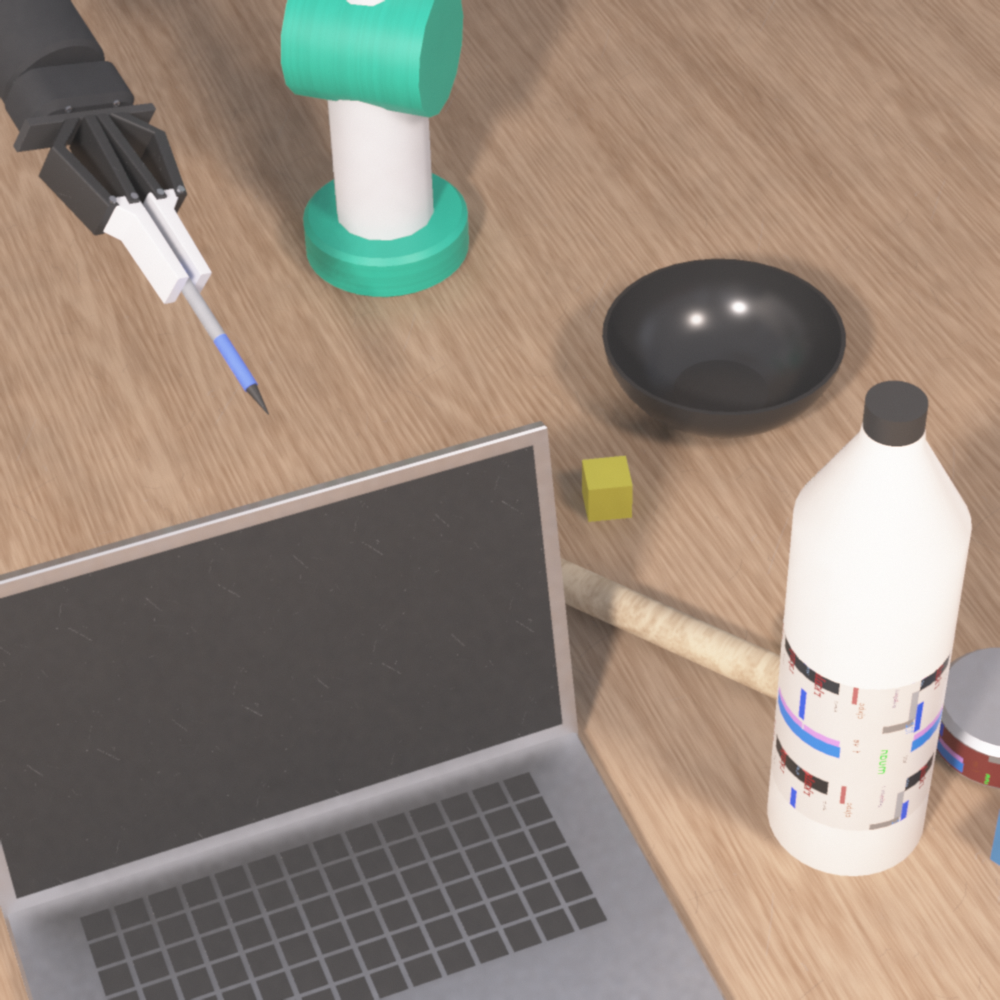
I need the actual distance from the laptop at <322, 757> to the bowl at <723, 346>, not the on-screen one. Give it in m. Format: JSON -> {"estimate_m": 0.47}
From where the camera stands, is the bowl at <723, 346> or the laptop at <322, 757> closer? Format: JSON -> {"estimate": "laptop"}
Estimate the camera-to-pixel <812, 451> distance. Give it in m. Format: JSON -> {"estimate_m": 1.57}
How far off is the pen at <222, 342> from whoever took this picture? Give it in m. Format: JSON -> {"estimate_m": 1.37}
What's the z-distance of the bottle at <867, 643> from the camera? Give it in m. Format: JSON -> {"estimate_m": 1.19}
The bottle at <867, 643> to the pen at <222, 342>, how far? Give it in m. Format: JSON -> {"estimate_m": 0.42}
